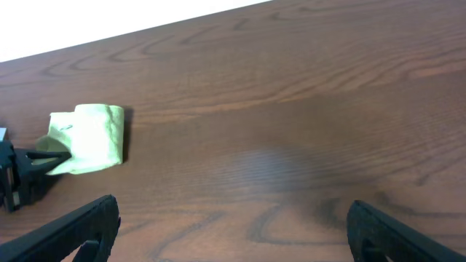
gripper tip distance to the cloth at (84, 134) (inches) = 15.8
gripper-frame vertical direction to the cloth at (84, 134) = down
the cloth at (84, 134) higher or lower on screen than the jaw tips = higher
